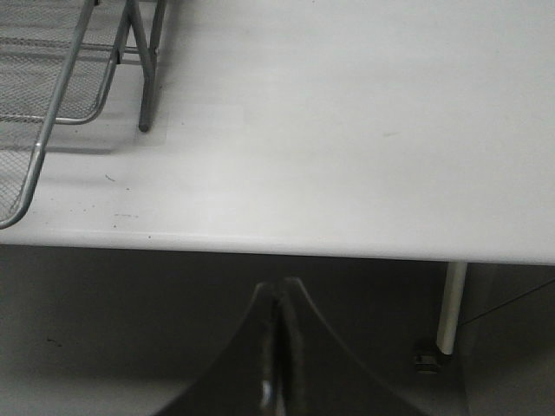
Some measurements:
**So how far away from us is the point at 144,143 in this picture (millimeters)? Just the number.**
411

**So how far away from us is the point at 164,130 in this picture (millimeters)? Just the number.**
419

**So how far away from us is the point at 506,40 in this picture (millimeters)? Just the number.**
497

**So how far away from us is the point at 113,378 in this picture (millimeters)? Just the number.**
1044

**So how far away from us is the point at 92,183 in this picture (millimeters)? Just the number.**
389

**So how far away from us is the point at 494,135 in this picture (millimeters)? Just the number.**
434

